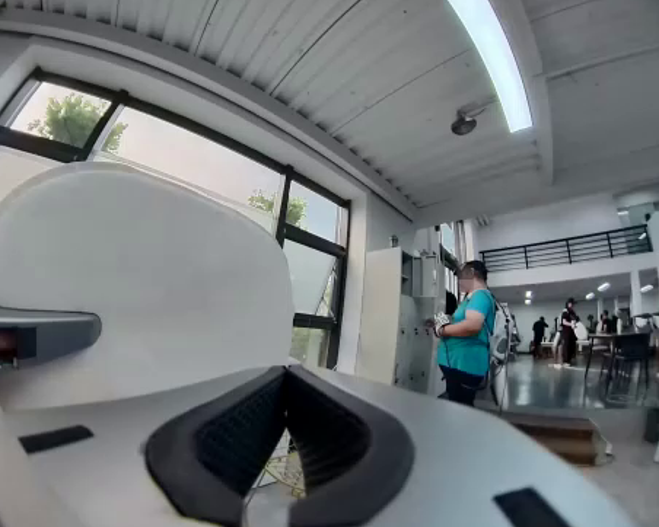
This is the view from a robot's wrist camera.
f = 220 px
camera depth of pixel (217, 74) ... 122.7 cm.
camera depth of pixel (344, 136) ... 206.6 cm.
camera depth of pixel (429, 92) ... 151.4 cm.
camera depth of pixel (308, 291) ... 223.5 cm.
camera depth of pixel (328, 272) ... 245.7 cm.
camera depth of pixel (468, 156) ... 215.0 cm.
